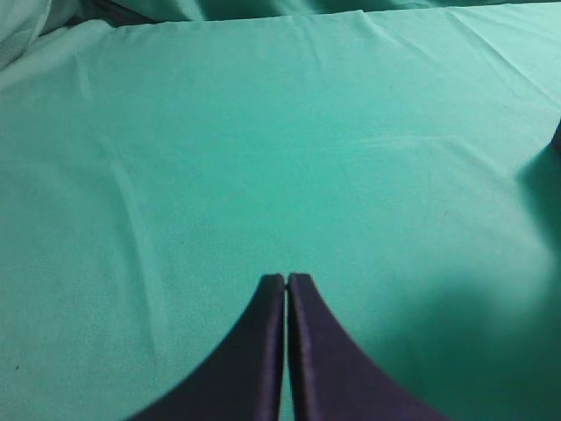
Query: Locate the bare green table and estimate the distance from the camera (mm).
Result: (264, 132), 406 millimetres
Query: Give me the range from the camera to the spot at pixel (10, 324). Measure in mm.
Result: 271 millimetres.
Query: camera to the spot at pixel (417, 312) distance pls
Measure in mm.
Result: 262 millimetres.
